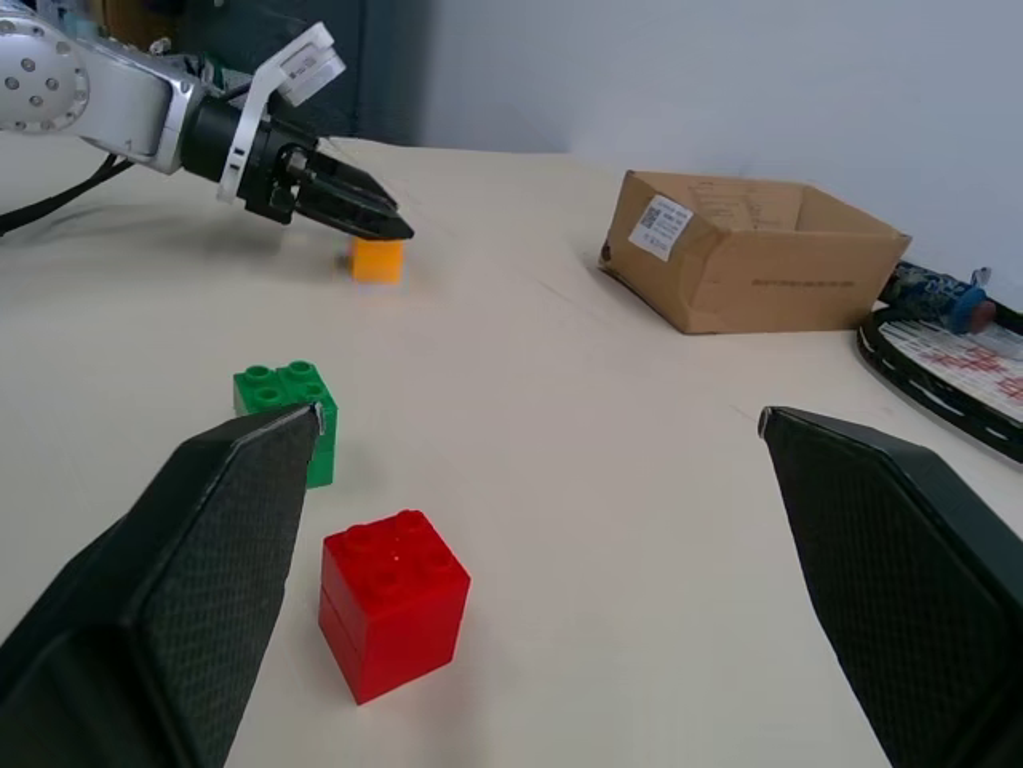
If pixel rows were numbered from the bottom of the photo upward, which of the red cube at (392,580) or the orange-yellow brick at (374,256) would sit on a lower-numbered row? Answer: the red cube
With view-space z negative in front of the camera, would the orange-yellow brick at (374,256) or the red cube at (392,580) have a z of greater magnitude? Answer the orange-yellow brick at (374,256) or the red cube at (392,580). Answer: the orange-yellow brick
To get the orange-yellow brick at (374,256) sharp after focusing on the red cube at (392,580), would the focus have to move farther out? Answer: yes
